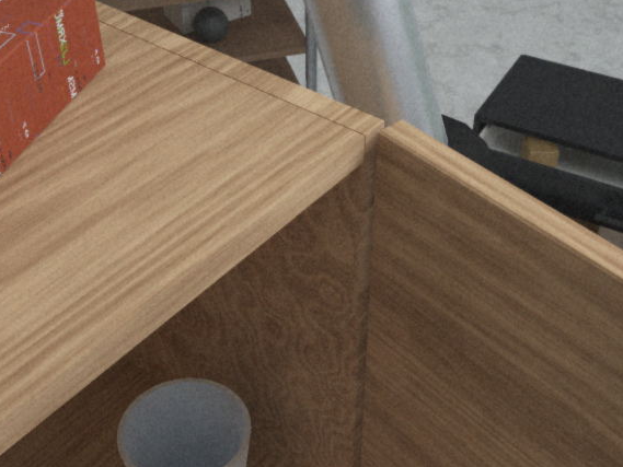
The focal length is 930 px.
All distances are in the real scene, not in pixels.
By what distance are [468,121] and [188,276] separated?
89.42 inches

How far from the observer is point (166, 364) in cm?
60.5

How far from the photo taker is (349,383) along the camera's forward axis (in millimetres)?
479

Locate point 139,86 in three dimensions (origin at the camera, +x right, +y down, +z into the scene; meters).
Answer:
(-0.075, -0.064, 0.404)

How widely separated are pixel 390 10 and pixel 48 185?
190 mm

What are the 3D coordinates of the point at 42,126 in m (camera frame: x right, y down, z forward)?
(-0.110, -0.044, 0.376)

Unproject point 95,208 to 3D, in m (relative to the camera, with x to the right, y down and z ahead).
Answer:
(-0.079, -0.009, 0.340)

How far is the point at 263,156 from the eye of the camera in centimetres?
36.4

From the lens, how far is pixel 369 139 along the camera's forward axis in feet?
1.241

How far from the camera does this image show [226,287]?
1.659 feet

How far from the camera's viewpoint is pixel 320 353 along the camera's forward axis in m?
0.481

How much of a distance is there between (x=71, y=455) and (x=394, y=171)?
0.316 metres

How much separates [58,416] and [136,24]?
0.281 metres

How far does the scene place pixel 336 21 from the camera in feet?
1.468

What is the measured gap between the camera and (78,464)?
57.3 centimetres

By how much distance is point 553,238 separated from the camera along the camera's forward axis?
327 millimetres
